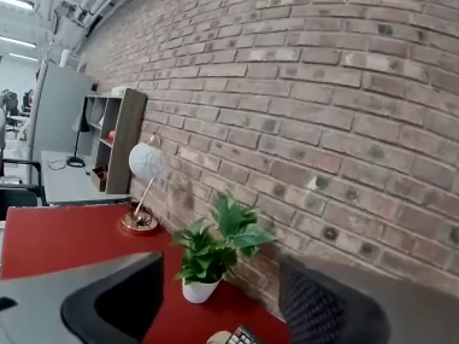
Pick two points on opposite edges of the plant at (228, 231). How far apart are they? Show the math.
True span: about 23.8 cm
Edge pixels: (182, 269), (254, 211)
Span in the image = sqrt((254 - 182)^2 + (269 - 211)^2) = 92 px
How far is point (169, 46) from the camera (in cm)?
90.4
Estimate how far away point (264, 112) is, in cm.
55.0
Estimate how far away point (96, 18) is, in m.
2.425
